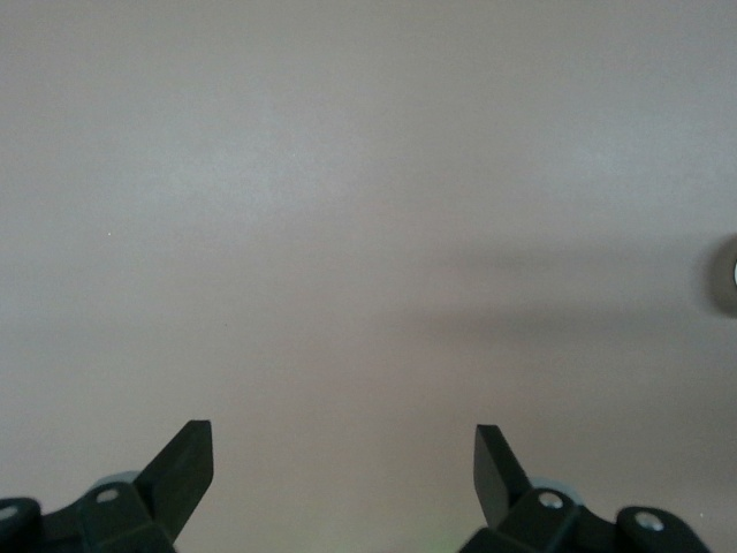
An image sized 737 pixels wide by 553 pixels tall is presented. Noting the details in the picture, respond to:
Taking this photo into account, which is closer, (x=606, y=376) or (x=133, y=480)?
(x=133, y=480)

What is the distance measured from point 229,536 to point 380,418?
12.10 inches

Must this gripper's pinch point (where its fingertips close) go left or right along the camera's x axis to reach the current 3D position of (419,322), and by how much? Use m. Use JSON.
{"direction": "right", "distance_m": 0.078}

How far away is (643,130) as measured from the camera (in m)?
0.59

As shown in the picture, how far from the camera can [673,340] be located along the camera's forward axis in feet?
2.06

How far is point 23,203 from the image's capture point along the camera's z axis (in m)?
0.63

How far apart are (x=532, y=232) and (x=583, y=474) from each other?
36.7cm

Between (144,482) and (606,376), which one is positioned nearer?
(144,482)

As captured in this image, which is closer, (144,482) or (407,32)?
(144,482)

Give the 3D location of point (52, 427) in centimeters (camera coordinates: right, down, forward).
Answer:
(-48.8, 22.3, 67.5)

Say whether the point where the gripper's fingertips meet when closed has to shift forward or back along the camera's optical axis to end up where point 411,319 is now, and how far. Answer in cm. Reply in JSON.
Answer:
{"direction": "forward", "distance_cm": 47.0}

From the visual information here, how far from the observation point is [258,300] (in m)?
0.64

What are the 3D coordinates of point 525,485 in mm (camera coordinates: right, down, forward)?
(40, 53, 116)

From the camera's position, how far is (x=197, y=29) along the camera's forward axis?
1.936 ft

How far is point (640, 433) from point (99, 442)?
0.81 metres

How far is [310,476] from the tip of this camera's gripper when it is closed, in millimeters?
565

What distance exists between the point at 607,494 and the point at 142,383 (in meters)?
0.71

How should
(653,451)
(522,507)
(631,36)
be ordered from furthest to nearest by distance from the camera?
(653,451)
(631,36)
(522,507)

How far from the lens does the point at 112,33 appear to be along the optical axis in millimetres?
593

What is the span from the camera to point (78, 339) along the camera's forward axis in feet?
2.15

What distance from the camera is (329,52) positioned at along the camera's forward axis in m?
0.59

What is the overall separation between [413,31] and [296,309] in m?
0.41

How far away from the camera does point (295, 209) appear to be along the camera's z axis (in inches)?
24.35

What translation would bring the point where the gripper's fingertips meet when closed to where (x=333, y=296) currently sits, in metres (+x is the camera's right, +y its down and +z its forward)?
(-0.044, -0.041, 0.469)

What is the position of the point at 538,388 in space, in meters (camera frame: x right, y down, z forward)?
(0.240, 0.155, 0.642)

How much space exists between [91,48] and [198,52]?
5.72 inches

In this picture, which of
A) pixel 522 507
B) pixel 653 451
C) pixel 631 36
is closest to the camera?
pixel 522 507
